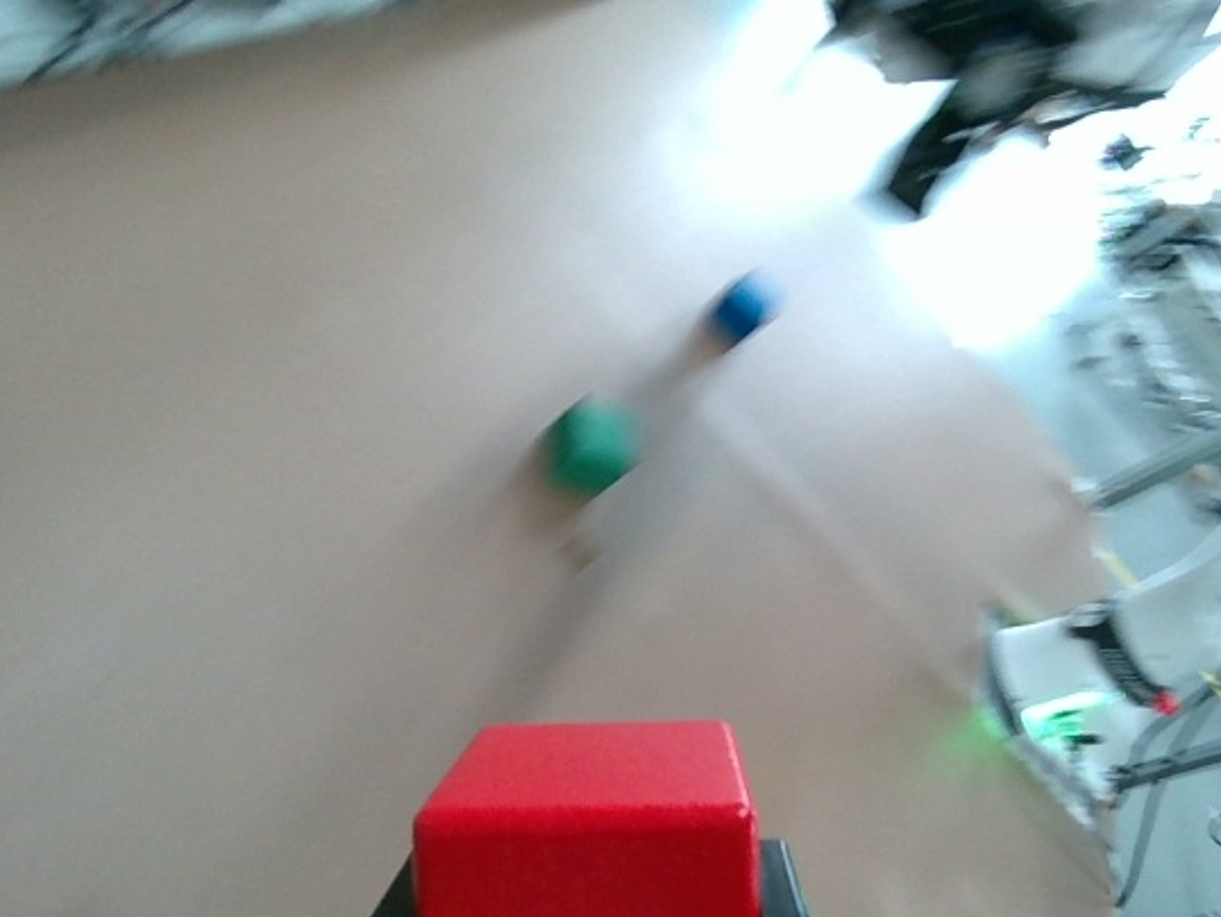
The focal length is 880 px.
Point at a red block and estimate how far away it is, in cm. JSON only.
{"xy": [586, 856], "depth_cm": 12.4}
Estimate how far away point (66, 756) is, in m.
0.411
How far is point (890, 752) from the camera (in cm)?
85.5
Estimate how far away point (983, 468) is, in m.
1.399
